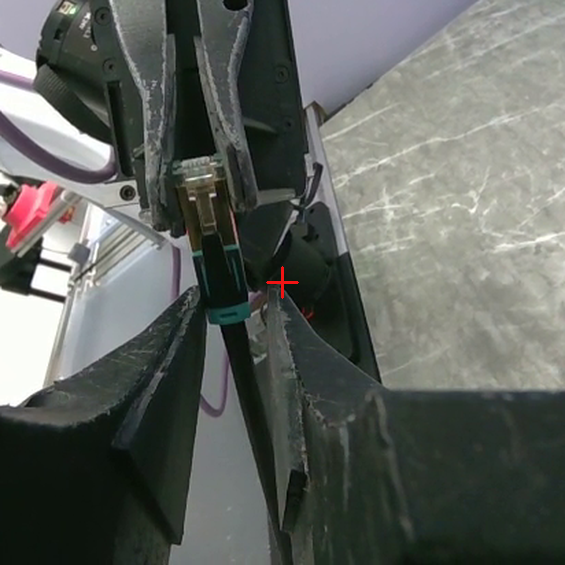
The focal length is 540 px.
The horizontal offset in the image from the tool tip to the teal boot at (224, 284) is 0.2 cm left.
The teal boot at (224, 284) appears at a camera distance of 13.0 cm.
